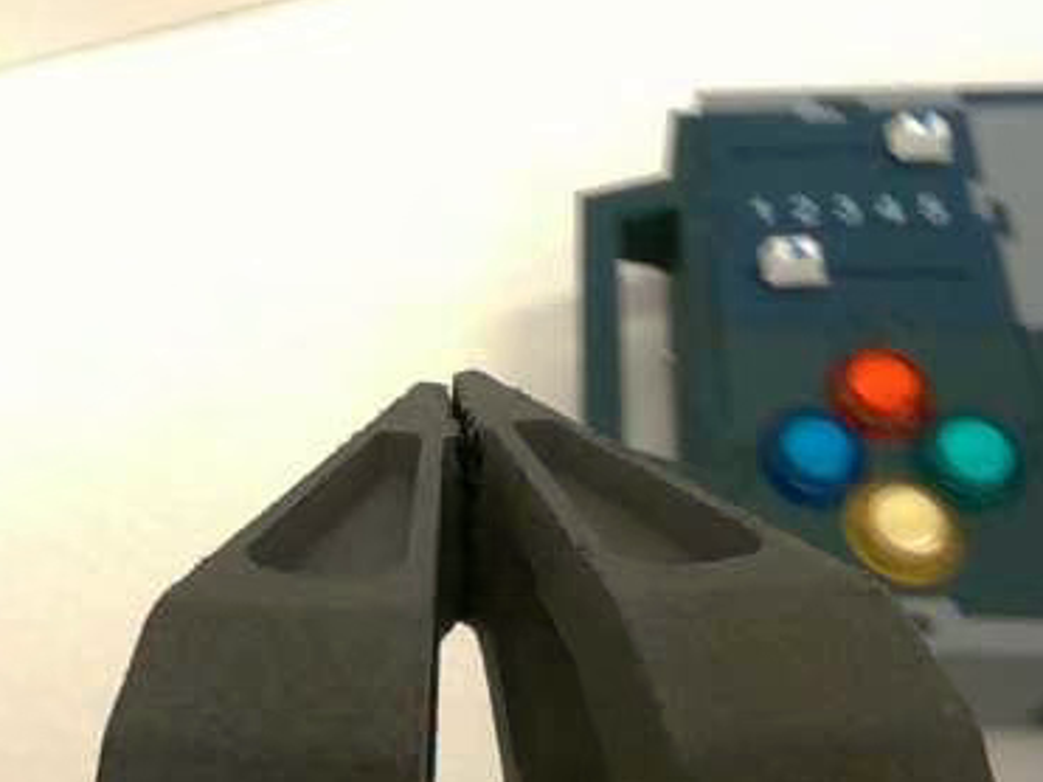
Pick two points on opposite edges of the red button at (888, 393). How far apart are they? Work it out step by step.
Actual size: about 2.9 cm
Endpoints: (833, 393), (926, 393)
Size in the image = 926 - 833 = 93 px
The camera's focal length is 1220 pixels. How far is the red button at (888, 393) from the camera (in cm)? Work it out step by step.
Distance = focal length * actual size / size in the image = 1220 * 2.9 / 93 = 38.0 cm
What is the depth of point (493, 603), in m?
0.12
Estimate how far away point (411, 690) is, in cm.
7.4
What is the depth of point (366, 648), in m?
0.08
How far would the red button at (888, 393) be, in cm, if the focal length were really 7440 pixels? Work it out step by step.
Distance = focal length * actual size / size in the image = 7440 * 2.9 / 93 = 232.0 cm
